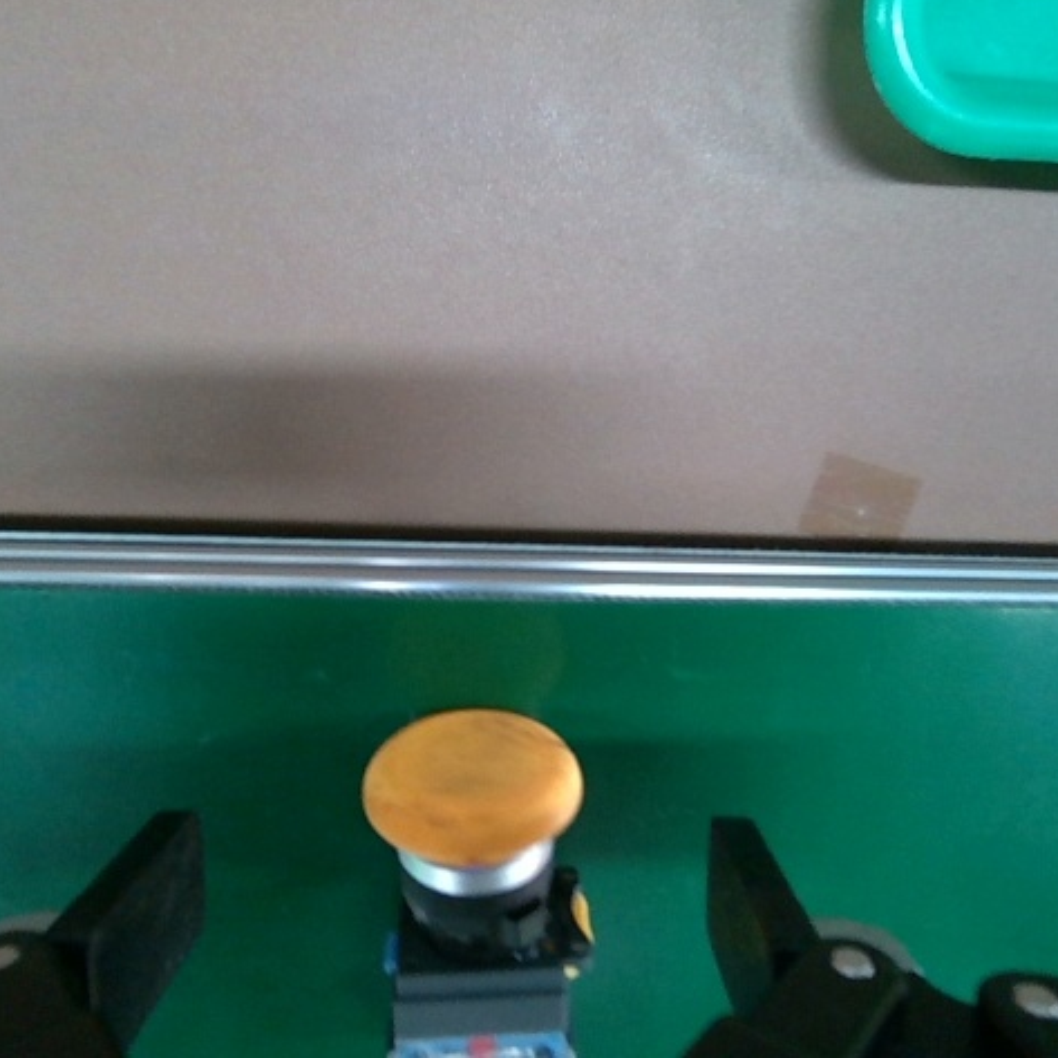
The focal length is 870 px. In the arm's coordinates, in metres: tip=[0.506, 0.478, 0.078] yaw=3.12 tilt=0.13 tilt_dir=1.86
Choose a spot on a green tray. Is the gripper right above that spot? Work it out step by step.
Green tray: at (1018, 72)
Going straight down, the gripper lands at: (463, 839)
Gap right in the picture ≈ 0.138 m
Gap up in the picture ≈ 0.153 m
Picture right, in the arm's axes = (cos(yaw), sin(yaw)) = (cos(3.12), sin(3.12)) = (-1.000, 0.022)
Picture up, in the arm's axes = (-sin(yaw), cos(yaw)) = (-0.022, -1.000)
Move = gap right × picture right + gap up × picture up = 0.138 × (-1.000, 0.022) + 0.153 × (-0.022, -1.000) = (-0.141, -0.150) m
Goal = tip + move = (0.506, 0.478) + (-0.141, -0.150) = (0.365, 0.328) m
Length of the move = √((-0.141)² + (-0.150)²) = 0.206 m
Lined up (within 0.02 m)? 0.206 ≥ 0.02, so no
